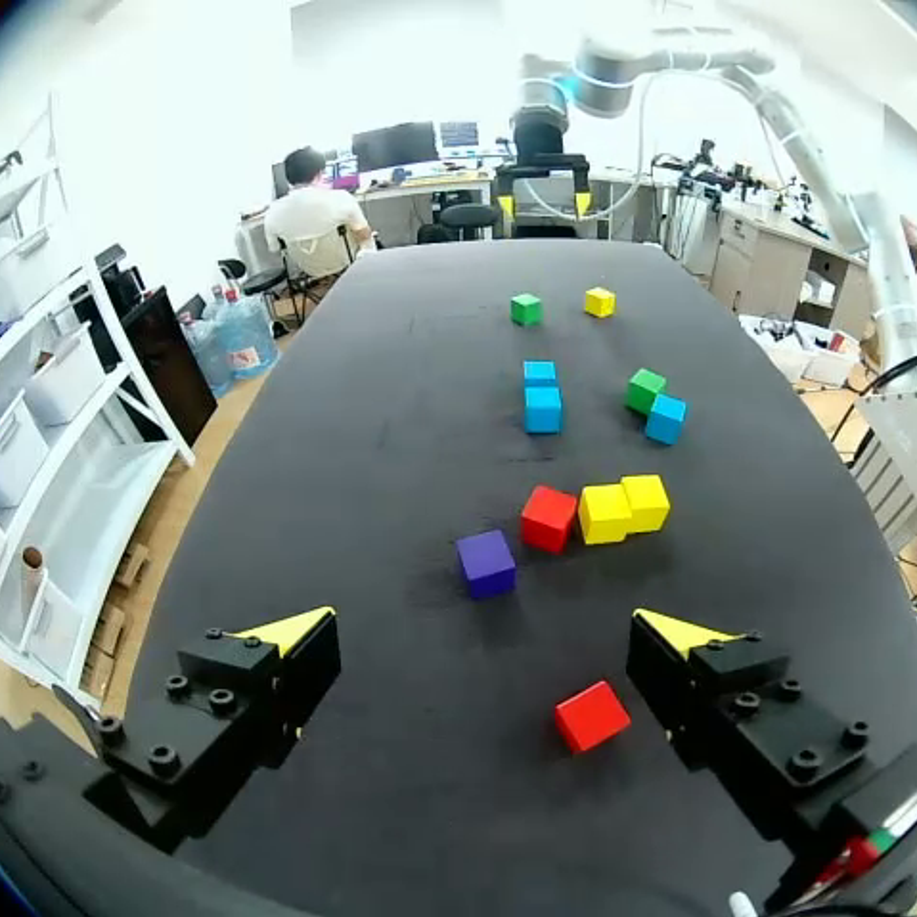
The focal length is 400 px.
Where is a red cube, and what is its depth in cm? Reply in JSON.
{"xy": [550, 508], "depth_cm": 27.0}
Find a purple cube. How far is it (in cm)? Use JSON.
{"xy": [487, 559], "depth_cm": 24.6}
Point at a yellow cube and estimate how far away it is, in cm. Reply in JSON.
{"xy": [644, 489], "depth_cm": 27.6}
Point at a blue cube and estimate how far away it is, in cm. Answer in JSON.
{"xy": [665, 420], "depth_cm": 33.0}
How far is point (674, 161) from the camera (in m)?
1.760
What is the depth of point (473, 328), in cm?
50.7
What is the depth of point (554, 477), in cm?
32.7
